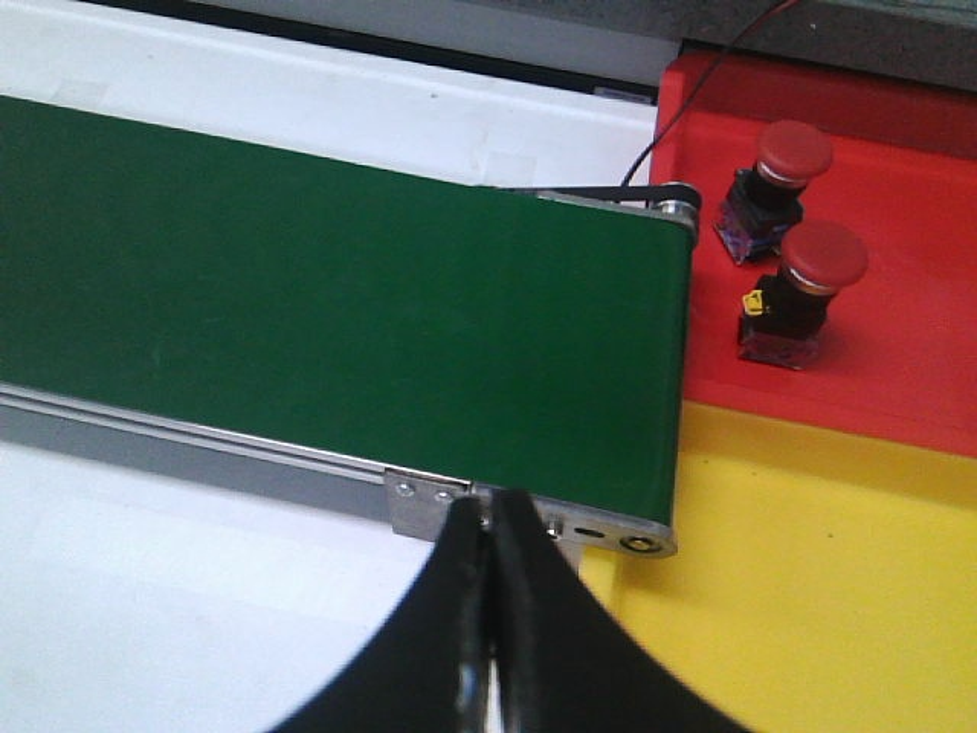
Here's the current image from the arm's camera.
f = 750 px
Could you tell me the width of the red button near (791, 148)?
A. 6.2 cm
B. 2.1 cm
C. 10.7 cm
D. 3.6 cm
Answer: D
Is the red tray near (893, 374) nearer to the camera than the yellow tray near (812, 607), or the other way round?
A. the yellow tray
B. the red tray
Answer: A
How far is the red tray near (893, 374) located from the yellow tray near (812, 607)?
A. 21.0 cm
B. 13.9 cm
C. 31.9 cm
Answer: B
